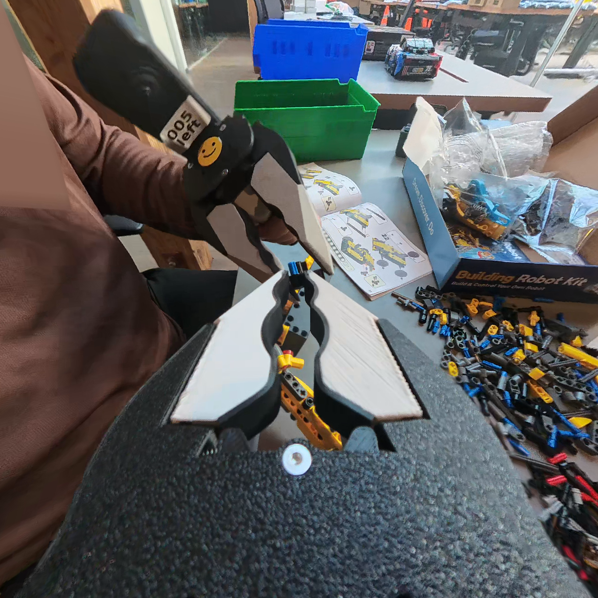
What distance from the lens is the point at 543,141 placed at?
41.4cm

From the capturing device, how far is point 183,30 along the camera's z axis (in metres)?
4.461

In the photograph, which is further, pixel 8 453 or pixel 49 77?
pixel 49 77

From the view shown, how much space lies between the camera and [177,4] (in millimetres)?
4112

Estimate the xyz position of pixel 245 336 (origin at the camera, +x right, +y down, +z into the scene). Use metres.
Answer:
(-0.019, 0.013, 0.089)

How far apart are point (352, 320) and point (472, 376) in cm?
22.5

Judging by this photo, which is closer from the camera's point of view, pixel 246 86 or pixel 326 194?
pixel 326 194

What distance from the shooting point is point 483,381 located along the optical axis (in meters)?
0.243

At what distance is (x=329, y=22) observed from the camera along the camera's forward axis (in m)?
0.762

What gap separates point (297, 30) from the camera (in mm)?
624

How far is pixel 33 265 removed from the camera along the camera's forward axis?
0.202 metres

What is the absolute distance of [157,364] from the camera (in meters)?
0.296

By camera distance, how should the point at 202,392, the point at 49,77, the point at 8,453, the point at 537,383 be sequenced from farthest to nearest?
1. the point at 49,77
2. the point at 537,383
3. the point at 8,453
4. the point at 202,392

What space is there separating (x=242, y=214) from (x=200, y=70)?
5.734 metres

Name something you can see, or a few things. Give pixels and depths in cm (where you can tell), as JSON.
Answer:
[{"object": "blue bin", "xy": [307, 48], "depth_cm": 64.6}, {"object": "grey table", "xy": [383, 181], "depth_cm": 50.6}, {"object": "open instruction booklet", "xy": [365, 246], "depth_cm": 37.3}, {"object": "green bin", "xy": [307, 129], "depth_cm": 49.9}, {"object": "blue kit box", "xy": [479, 258]}]

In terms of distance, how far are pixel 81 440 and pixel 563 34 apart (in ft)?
11.989

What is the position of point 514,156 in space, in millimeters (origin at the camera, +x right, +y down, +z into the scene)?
(379, -249, 440)

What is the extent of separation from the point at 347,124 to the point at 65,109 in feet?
1.449
